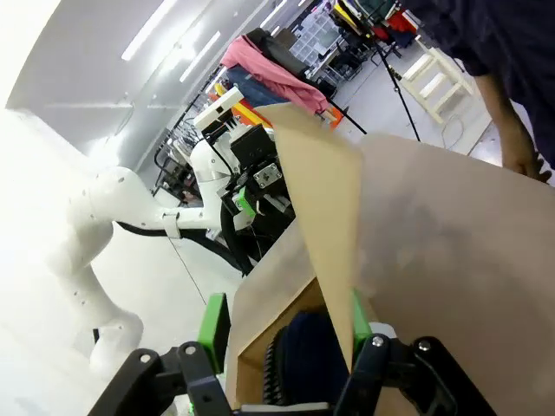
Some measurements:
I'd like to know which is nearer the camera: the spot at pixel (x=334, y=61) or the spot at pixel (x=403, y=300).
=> the spot at pixel (x=403, y=300)
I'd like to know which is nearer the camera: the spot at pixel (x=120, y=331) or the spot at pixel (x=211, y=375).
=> the spot at pixel (x=211, y=375)
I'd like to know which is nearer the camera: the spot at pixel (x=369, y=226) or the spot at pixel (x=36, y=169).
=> the spot at pixel (x=369, y=226)
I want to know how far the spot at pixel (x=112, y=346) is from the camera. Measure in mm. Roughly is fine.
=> about 686 mm
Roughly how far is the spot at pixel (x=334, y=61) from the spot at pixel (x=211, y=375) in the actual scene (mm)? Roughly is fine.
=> about 6640 mm
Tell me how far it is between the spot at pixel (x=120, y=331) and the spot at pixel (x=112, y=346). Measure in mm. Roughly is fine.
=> about 63 mm
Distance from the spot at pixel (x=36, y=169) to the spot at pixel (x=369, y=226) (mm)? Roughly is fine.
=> about 1896 mm
